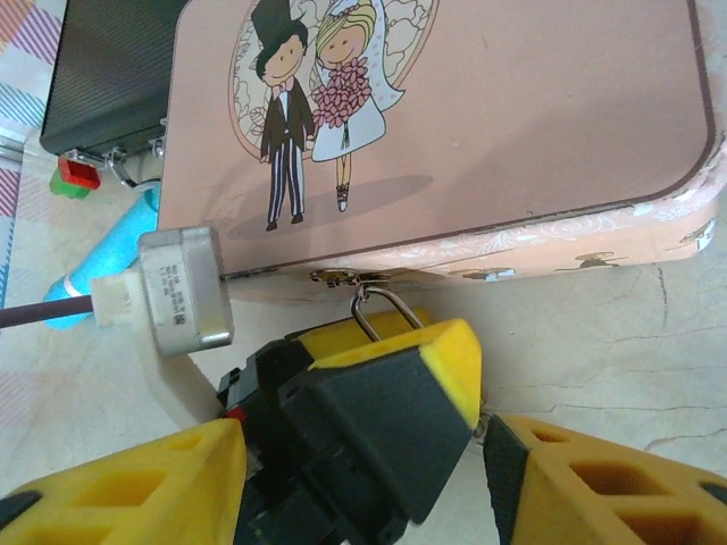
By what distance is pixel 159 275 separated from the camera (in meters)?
0.146

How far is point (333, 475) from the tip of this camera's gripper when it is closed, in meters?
0.053

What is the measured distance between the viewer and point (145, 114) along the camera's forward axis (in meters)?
0.327

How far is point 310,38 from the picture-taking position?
0.190m

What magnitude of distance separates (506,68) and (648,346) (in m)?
0.119

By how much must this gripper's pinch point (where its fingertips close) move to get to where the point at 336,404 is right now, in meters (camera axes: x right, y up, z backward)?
(-0.008, -0.005, -0.042)

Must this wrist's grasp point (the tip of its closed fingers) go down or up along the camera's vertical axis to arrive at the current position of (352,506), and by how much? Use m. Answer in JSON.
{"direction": "down", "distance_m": 0.038}

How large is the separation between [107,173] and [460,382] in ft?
1.667

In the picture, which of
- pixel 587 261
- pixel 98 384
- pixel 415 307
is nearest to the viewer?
pixel 587 261

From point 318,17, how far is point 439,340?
0.475 feet

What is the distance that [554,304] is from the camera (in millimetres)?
195

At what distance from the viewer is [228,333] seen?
0.501 feet

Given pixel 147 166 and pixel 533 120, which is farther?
pixel 147 166

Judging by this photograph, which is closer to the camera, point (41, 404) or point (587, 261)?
point (587, 261)

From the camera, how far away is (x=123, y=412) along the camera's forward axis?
404 mm

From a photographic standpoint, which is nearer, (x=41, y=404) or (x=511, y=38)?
(x=511, y=38)

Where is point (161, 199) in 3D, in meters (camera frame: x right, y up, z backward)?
(-0.108, 0.041, -0.245)

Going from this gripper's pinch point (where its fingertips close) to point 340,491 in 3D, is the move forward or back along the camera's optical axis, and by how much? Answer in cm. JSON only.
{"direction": "forward", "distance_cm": 4.5}

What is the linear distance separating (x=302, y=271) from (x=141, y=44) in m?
0.287

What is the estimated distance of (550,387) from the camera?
19.1cm

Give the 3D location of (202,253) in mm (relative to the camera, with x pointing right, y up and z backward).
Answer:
(-53, 7, -151)

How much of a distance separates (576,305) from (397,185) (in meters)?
0.099

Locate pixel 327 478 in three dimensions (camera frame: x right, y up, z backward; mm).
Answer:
(-9, -63, -137)

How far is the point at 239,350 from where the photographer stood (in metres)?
0.318

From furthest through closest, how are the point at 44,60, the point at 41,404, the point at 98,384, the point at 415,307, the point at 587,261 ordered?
the point at 44,60 > the point at 41,404 > the point at 98,384 > the point at 415,307 > the point at 587,261

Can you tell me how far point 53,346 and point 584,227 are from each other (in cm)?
59.5

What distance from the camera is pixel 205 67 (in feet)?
0.791
